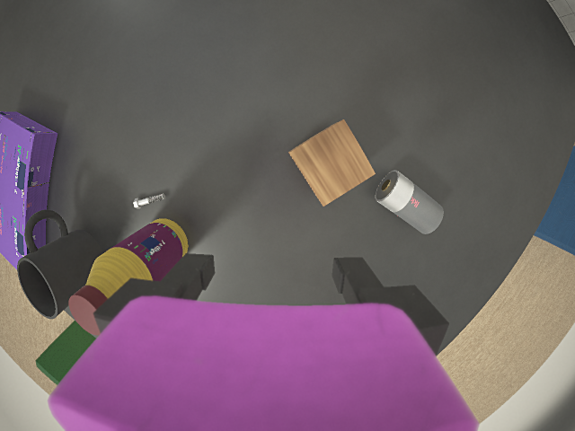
camera-to-bolt at (147, 200) distance (centimetres) = 21.9
the battery at (409, 202) distance from viewpoint (centimetres) = 19.6
pixel (485, 145) to the bolt at (147, 200) straight line (centimetres) = 36.2
closest between the bottle at (127, 262) and the box at (22, 181) = bottle
true distance the mug at (56, 266) to the box at (22, 181) (centimetres) = 12.3
the mug at (56, 266) distance to camera (centimetres) = 16.8
depth of the block at (332, 162) (centimetres) = 17.4
